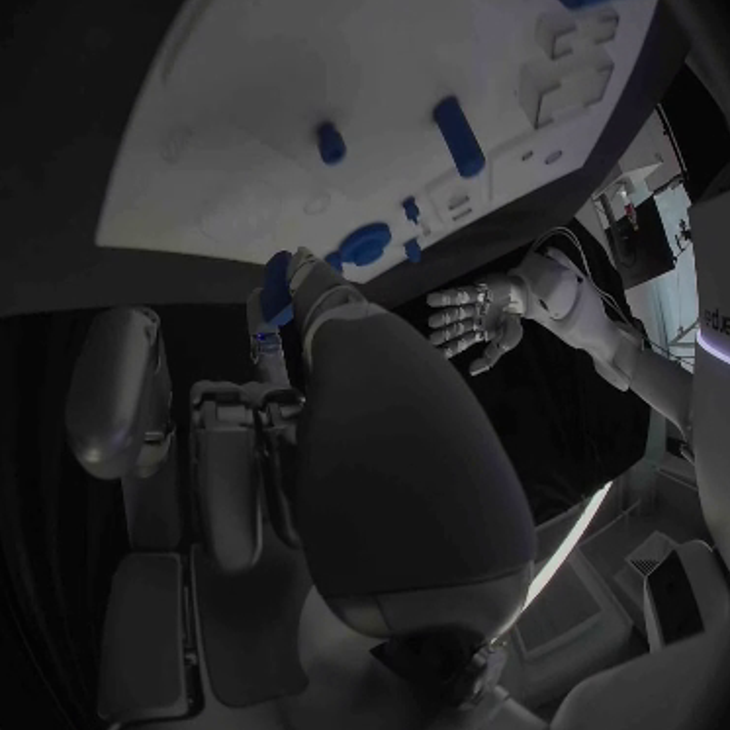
pixel <458, 149> vs pixel <517, 392> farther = pixel <517, 392>
lens-to-pixel <147, 130> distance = 0.073 metres
far object pixel <349, 196> vs pixel <294, 108> = pixel <349, 196>
pixel <386, 77>-pixel <198, 190> closer to camera = pixel <386, 77>
